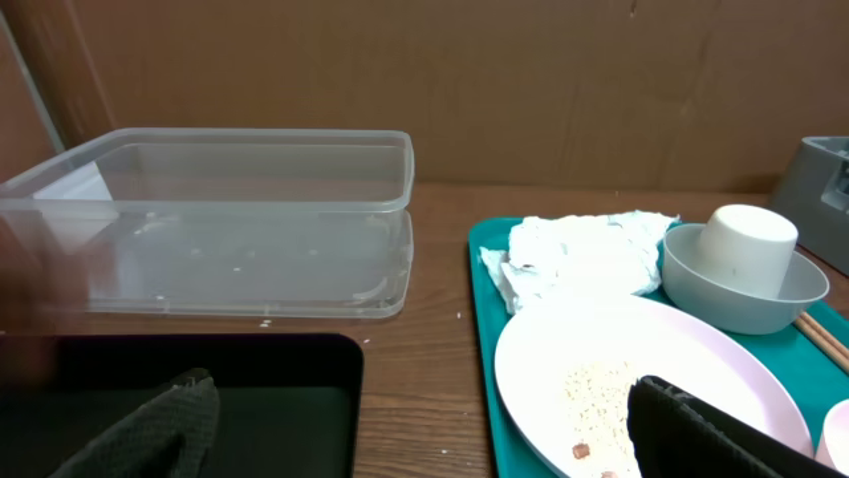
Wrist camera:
(1) Would the left arm have the shorter reach to the white cup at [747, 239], if arms stood at the photo's left and right edges?
Options: yes | no
Solution: no
(2) On which side of the white cup, left or right as the camera sees it, should a brace go so it doesn't tip when the gripper pulls it sideways?
Options: right | left
Solution: left
(3) In a right-to-left scan of the image, is the white napkin at [579, 254] met after or before the midpoint?
Options: before | after
Solution: before
